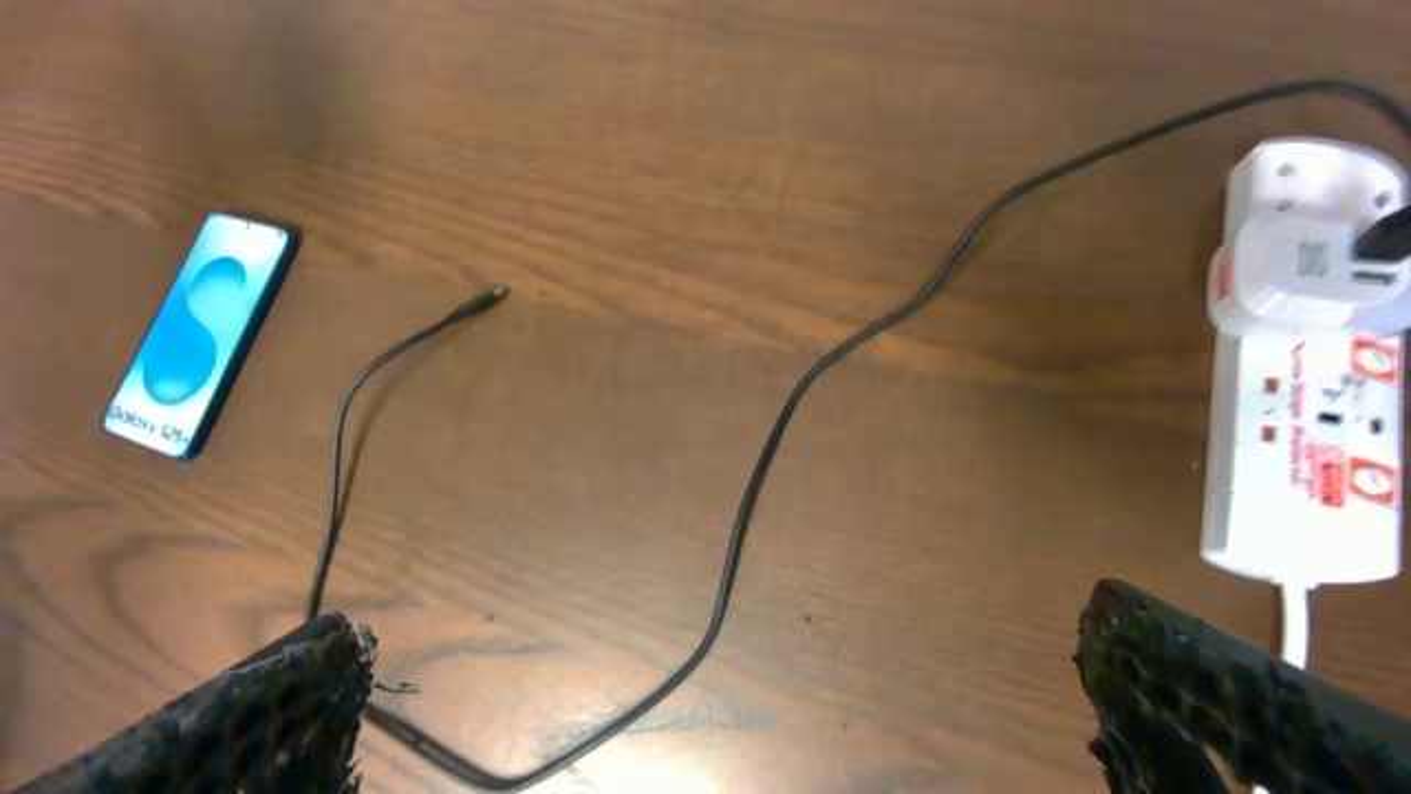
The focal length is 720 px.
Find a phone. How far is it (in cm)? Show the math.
Location: (188, 360)
Endpoints: (146, 444), (257, 221)
Apparent size = sqrt((257 - 146)^2 + (444 - 221)^2) = 249 px
Physical size ≈ 15.5 cm
Distance from the camera = focal length * physical size / apparent size = 720 * 15.5 / 249 = 44.8 cm
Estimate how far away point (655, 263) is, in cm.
41.1
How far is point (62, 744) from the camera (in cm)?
40.0
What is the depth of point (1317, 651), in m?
0.30
